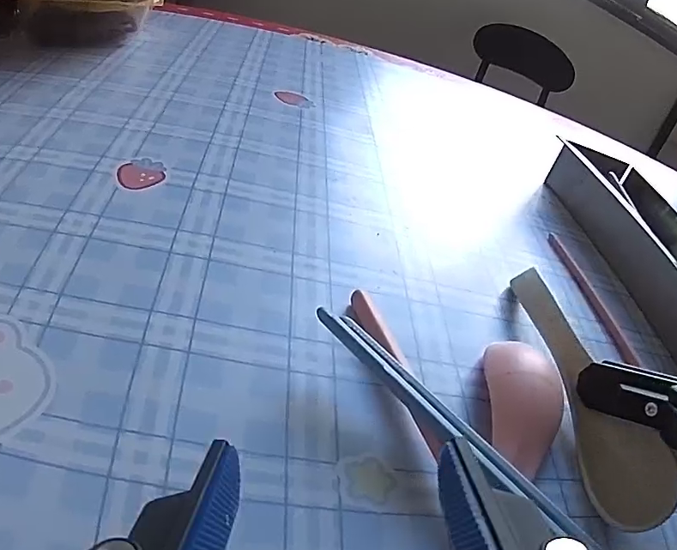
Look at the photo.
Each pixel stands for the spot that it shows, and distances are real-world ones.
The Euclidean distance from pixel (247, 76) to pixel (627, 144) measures 1433 mm.
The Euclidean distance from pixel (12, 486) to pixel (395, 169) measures 271 mm.
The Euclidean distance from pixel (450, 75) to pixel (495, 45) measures 627 mm.
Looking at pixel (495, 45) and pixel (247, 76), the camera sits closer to pixel (247, 76).
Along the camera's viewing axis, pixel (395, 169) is 324 mm out.
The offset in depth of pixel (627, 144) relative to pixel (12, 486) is 1304 mm.
